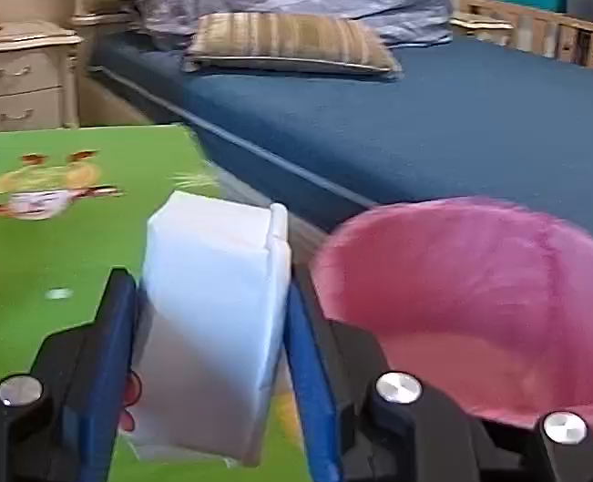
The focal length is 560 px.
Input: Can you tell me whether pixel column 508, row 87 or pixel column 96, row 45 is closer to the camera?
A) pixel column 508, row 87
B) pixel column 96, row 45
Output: A)
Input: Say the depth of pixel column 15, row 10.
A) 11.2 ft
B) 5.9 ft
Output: B)
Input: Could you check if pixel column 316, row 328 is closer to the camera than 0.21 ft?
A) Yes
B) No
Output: B)
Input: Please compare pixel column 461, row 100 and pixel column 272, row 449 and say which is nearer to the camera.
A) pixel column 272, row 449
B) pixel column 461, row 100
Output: A)
